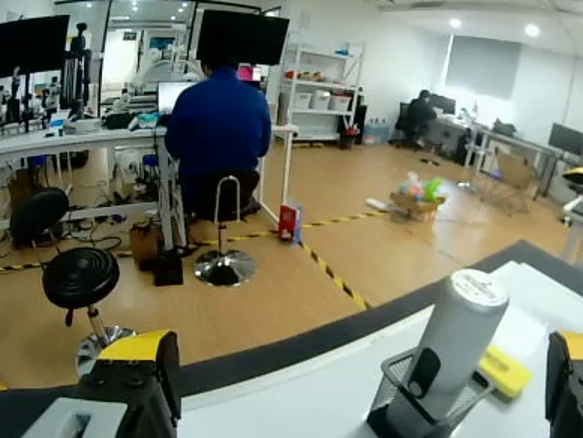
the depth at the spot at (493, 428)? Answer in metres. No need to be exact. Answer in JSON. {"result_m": 0.25}
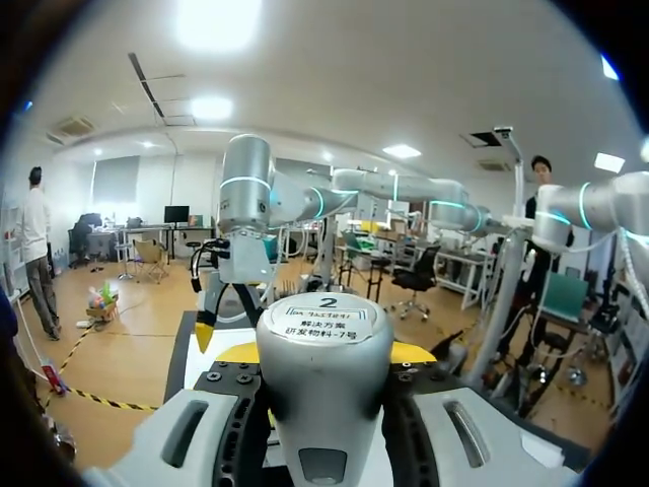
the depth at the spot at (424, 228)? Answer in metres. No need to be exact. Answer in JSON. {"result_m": 4.87}
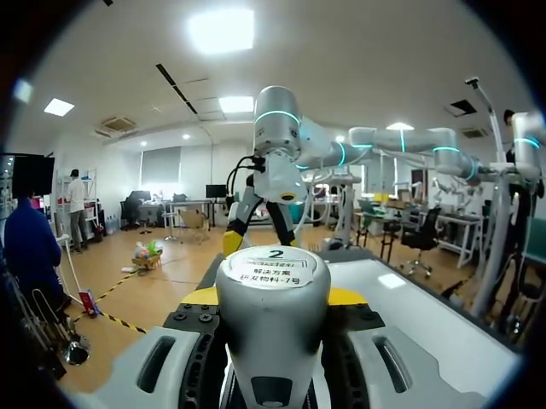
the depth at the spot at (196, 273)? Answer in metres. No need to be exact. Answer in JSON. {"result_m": 2.10}
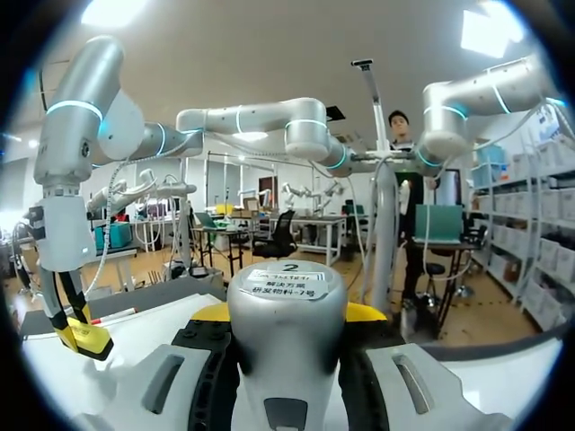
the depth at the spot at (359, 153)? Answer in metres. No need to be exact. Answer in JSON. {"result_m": 0.75}
